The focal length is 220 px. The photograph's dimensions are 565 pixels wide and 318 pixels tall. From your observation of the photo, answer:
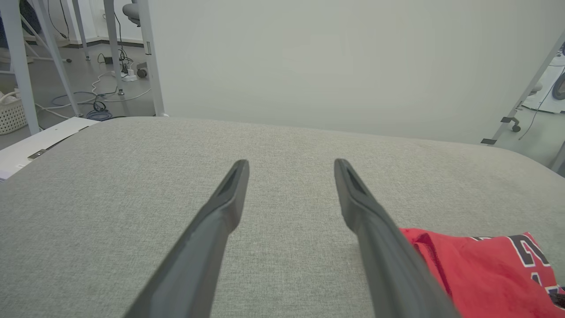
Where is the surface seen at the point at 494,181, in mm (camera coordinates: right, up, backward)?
(384, -55, -374)

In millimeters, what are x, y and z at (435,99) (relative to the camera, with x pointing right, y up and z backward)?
(495, 167, -684)

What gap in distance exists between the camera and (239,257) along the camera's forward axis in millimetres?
204

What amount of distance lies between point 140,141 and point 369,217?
1.256 feet

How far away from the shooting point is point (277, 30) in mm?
567

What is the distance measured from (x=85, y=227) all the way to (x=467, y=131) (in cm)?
103.4

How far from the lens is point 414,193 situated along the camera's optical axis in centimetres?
31.0

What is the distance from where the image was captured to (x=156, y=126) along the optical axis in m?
0.402

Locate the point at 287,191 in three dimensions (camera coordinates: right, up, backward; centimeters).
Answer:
(0.7, -5.2, -28.2)

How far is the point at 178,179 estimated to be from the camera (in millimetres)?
279

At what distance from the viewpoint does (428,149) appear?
456 millimetres

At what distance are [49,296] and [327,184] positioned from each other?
0.980 ft

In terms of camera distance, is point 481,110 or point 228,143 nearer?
point 228,143

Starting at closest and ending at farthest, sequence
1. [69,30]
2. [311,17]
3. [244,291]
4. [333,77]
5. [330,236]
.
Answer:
[244,291] → [330,236] → [311,17] → [333,77] → [69,30]

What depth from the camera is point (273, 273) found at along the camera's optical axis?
0.196 m

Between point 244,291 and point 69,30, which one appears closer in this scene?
point 244,291

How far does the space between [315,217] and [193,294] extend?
0.211 m

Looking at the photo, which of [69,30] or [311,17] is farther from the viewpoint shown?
[69,30]

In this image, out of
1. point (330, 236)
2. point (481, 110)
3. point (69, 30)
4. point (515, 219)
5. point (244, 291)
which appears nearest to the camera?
point (244, 291)

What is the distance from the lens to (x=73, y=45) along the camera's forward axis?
2.251 meters

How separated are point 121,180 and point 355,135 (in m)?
0.426

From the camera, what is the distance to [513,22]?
0.559 m

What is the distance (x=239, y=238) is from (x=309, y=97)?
1.761ft
